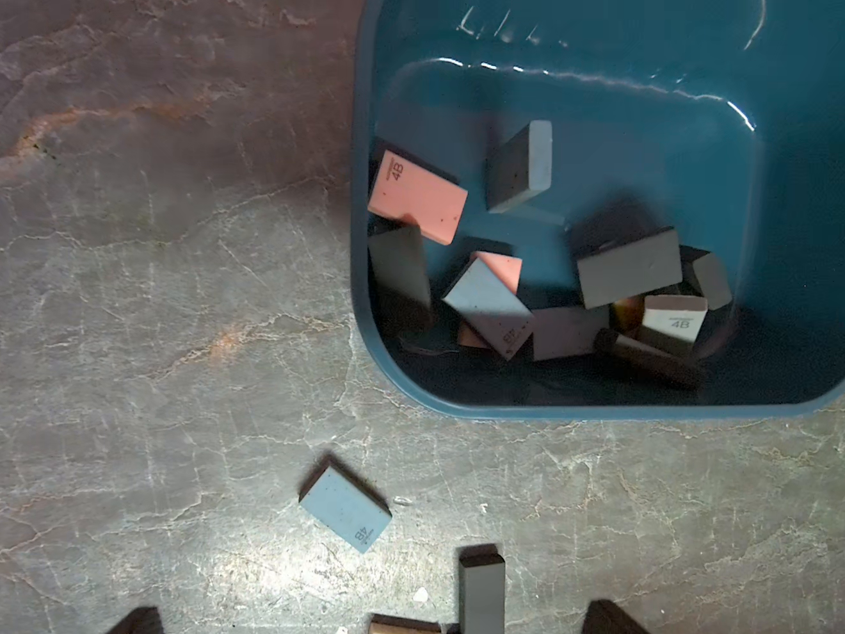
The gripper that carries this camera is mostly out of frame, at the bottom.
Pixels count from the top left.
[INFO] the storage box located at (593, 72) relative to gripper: Right 4.3 inches, up 4.7 inches, forward 7.6 inches.
